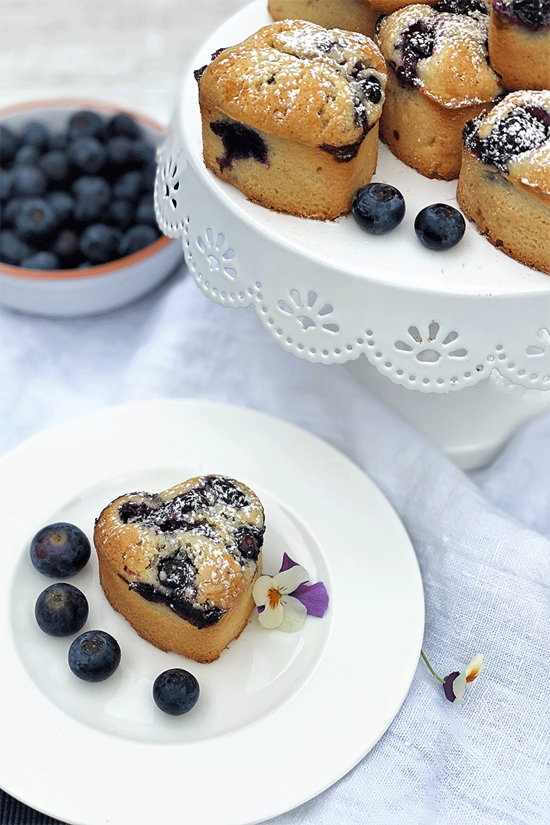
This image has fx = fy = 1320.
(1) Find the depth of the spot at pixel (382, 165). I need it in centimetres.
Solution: 40.5 centimetres
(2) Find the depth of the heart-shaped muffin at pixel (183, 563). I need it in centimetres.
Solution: 38.1 centimetres
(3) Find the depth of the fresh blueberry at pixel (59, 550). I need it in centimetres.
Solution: 40.6 centimetres
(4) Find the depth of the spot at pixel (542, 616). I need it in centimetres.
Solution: 41.0 centimetres
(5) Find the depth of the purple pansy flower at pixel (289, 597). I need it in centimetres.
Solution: 40.3 centimetres
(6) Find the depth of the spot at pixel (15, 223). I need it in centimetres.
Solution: 50.5 centimetres
